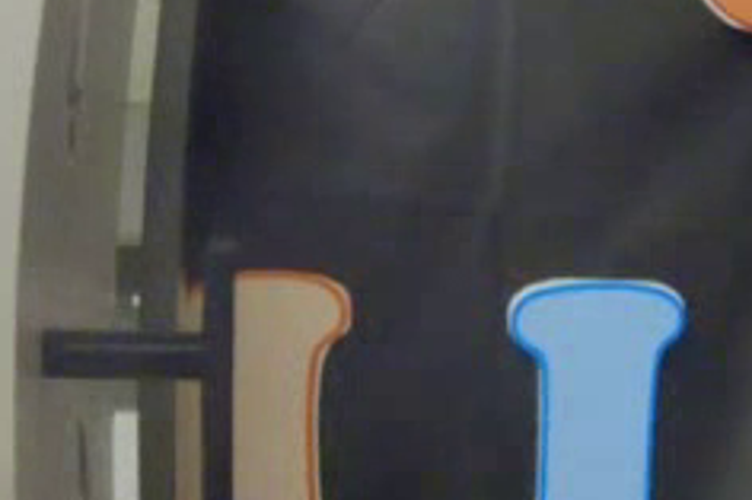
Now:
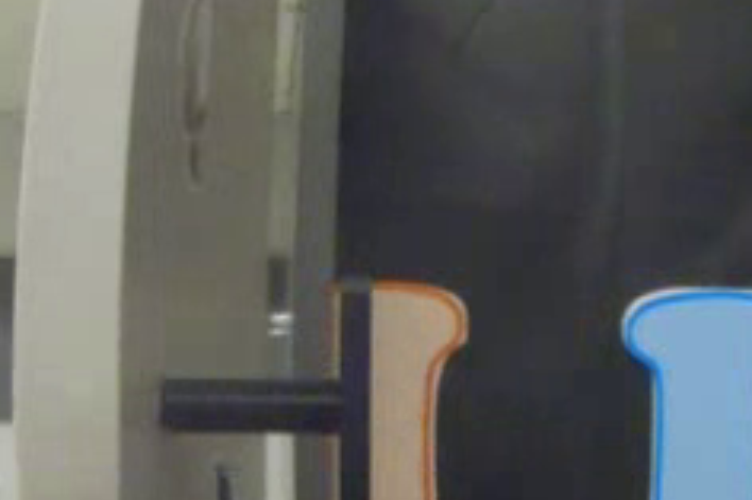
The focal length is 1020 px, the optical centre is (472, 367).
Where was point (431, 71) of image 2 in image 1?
[321, 64]
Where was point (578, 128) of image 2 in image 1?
[466, 121]
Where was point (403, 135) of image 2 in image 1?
[291, 126]
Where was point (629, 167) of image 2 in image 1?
[517, 159]
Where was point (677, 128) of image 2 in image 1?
[566, 121]
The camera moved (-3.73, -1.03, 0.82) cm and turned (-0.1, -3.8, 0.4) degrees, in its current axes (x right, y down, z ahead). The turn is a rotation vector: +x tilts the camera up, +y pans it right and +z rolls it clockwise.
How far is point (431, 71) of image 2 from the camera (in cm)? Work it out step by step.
Match in image 1: (321, 64)
Lens distortion: too large to triangulate
Depth ≈ 76.4 cm
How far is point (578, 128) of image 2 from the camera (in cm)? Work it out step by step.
Match in image 1: (466, 121)
Lens distortion: too large to triangulate
Depth ≈ 79.3 cm
